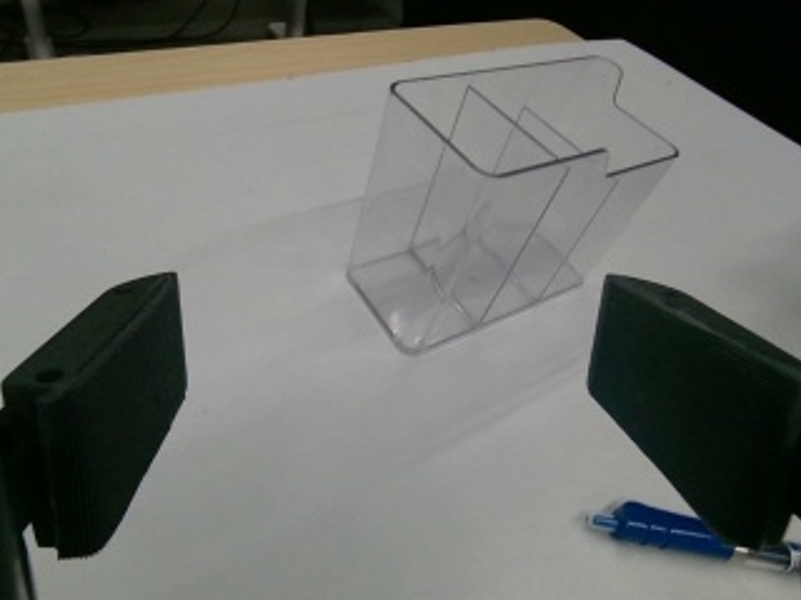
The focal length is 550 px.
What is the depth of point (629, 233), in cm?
34.3
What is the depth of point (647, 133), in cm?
24.8
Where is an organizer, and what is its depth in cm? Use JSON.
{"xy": [469, 246], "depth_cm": 19.7}
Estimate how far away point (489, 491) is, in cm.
21.3
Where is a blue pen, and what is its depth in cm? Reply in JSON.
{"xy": [639, 523], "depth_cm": 20.4}
